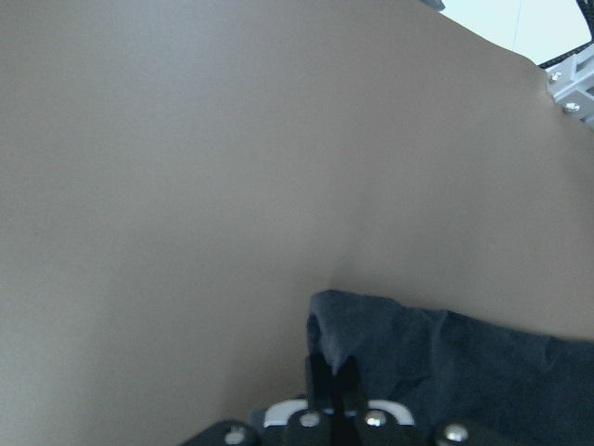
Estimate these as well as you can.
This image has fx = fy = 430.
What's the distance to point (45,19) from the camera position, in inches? 9.3 in.
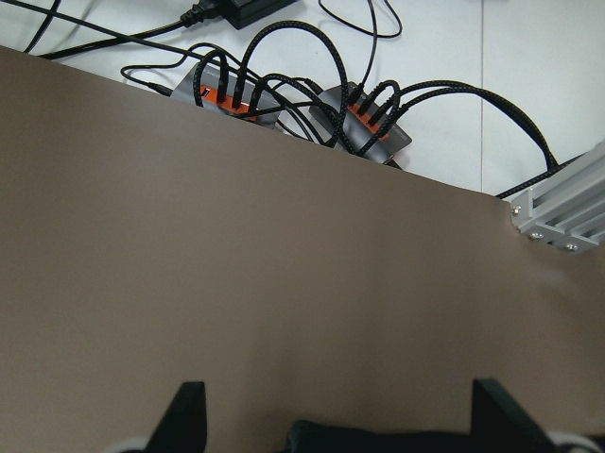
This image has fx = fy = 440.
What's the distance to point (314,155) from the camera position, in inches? 13.8 in.
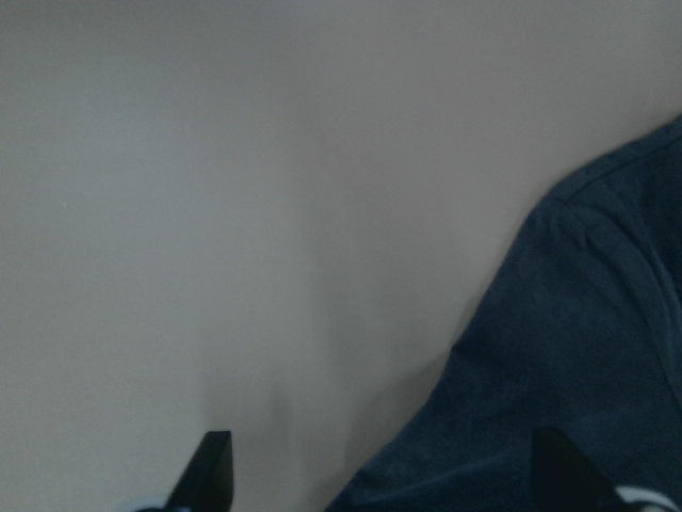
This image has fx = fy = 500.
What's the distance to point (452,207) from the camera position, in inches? 11.3 in.
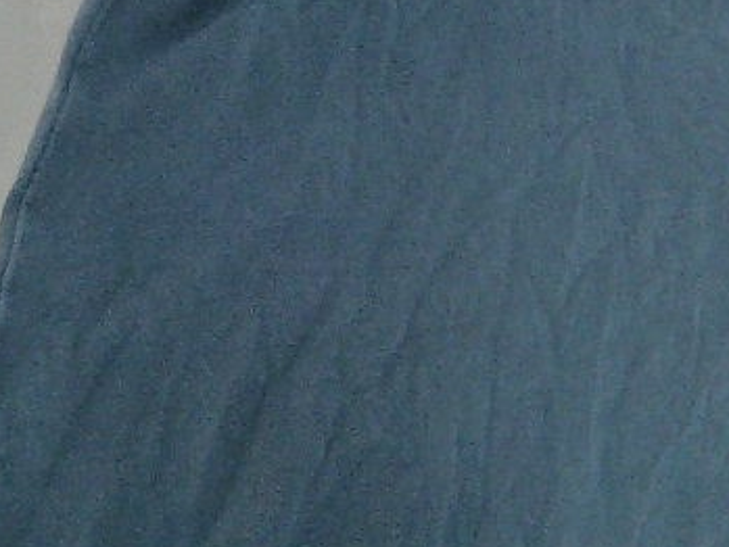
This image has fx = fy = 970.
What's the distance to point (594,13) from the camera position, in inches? 13.1 in.
